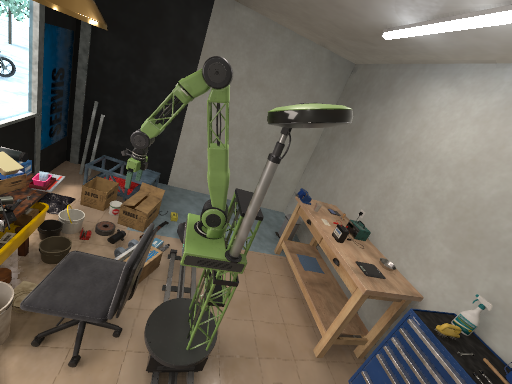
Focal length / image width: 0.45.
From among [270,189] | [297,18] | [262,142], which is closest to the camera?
[297,18]

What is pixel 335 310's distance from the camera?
7.941 feet

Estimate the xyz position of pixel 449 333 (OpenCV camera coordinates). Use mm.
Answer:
(1182, 864, 1490)

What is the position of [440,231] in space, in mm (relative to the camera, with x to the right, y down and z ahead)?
(1514, 324, 2002)

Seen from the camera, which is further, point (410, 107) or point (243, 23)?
point (243, 23)

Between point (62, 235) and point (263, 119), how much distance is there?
9.456ft

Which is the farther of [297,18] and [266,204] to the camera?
[266,204]

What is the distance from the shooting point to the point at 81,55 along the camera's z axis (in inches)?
116.43

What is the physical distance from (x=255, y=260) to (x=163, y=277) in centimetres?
114.4

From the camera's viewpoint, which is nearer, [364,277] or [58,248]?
[364,277]

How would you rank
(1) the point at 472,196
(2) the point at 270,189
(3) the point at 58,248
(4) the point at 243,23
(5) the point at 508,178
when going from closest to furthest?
(5) the point at 508,178
(1) the point at 472,196
(3) the point at 58,248
(4) the point at 243,23
(2) the point at 270,189

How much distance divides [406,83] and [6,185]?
11.805 ft

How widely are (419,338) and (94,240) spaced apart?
9.187 feet

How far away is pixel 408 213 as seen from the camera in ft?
7.55

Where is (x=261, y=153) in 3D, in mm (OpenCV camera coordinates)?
(91, -635, 4025)

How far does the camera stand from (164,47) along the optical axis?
10.201 feet

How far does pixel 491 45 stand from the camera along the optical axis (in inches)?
66.85

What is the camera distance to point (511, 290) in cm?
153.5

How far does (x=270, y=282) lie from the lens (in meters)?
2.80

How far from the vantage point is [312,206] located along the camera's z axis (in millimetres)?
2927

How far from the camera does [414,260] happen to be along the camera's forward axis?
2143 mm

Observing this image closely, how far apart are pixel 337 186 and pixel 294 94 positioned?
5.046ft

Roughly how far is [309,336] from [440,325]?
1138 millimetres
